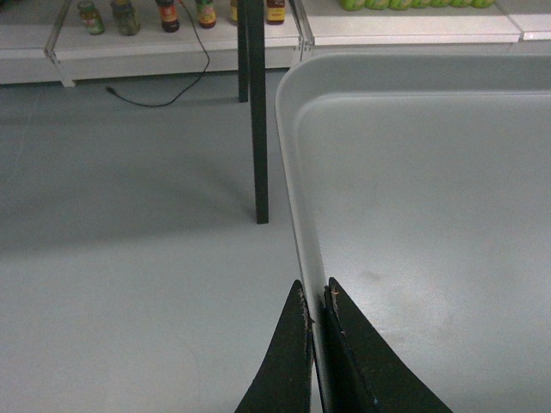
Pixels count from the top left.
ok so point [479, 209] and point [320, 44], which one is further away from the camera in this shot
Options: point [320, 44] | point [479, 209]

point [320, 44]

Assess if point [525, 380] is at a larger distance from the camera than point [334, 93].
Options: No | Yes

No

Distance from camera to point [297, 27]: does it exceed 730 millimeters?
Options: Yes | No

Yes

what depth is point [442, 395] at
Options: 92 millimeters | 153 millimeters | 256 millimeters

92 millimeters

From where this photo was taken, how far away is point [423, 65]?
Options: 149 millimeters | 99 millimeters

149 millimeters

